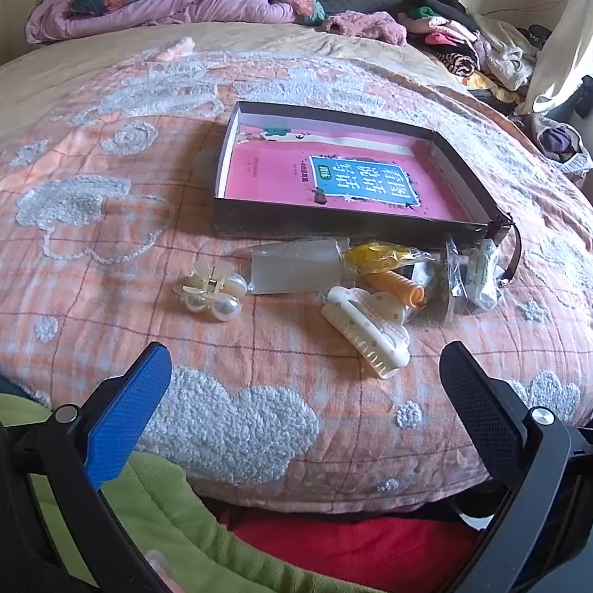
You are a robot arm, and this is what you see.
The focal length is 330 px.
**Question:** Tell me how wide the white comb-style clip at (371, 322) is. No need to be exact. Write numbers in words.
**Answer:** Five centimetres

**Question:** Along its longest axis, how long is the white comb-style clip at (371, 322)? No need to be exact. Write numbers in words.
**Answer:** Seven centimetres

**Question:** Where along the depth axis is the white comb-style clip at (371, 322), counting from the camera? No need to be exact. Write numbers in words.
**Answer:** Twenty-three centimetres

